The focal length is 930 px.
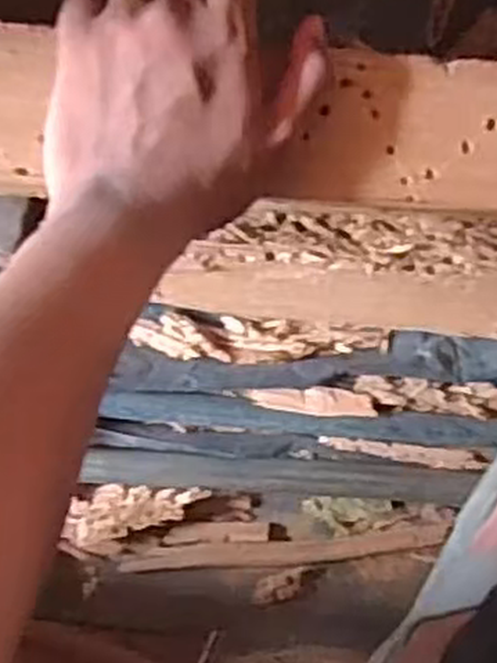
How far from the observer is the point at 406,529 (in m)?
0.648

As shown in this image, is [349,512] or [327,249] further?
[349,512]

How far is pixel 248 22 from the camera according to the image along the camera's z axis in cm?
40.4

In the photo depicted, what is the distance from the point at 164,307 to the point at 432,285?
0.574 ft

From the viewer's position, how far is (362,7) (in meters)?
0.618

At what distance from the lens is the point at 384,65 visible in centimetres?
44.8

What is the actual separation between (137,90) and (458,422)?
340 mm

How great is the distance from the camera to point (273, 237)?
57.5 centimetres

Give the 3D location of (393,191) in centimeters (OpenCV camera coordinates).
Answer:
(7.2, -6.9, 45.8)

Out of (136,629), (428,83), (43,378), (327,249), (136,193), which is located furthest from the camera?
(136,629)

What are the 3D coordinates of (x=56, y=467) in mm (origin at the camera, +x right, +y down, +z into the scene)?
(-59, 42, 292)

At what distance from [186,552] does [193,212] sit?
0.991ft

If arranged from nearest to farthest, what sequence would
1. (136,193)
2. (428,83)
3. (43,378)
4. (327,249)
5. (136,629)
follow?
(43,378) → (136,193) → (428,83) → (327,249) → (136,629)

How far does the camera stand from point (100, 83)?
1.332 ft

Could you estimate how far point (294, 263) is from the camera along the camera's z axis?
0.579m

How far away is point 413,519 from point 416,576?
43mm

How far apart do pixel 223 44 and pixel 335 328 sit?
272mm

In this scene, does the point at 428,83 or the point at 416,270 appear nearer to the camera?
the point at 428,83

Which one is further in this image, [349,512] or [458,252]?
[349,512]

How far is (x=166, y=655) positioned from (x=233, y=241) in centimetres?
29.5

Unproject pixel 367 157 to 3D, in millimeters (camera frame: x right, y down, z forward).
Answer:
(58, -85, 455)

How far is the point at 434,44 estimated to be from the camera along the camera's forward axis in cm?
62.4

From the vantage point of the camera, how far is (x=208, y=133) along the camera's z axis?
0.405m
